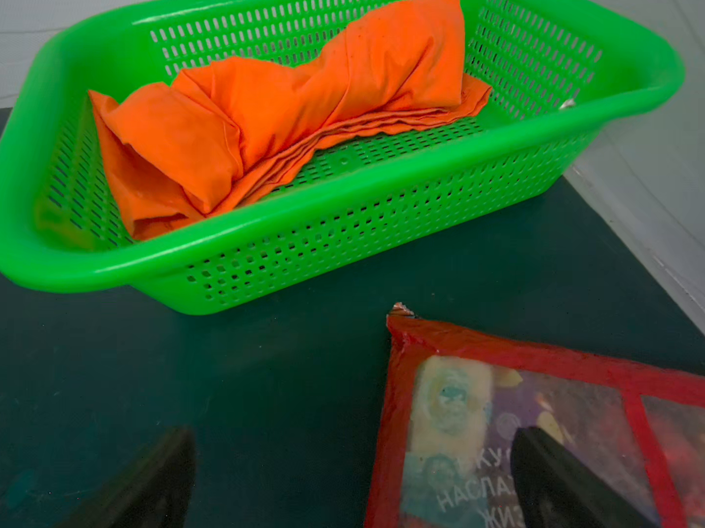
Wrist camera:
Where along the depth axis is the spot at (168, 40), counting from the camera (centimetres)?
27
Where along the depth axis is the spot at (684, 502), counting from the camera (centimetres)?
14
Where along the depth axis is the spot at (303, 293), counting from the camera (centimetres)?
23
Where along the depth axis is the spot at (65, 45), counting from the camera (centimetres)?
23
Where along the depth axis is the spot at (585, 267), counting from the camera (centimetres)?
25
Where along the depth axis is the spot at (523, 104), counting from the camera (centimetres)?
31
